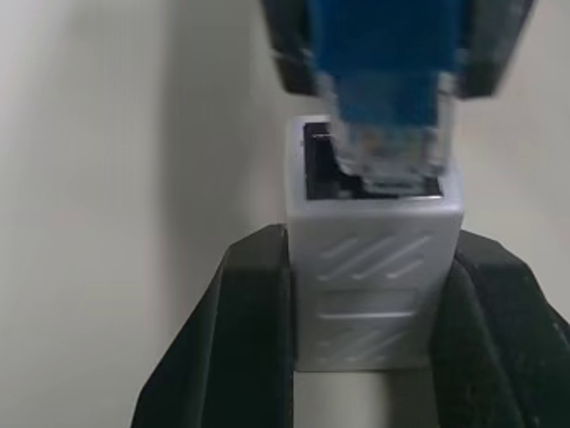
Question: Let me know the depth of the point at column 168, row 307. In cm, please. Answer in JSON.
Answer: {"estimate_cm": 11.3}

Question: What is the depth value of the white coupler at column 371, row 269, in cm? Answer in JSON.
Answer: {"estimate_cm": 8.0}

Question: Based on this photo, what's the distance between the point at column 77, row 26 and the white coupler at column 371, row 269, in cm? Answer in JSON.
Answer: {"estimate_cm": 11.9}

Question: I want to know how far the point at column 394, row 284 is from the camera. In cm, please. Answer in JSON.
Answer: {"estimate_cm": 8.2}

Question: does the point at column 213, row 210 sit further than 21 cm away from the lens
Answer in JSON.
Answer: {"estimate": false}

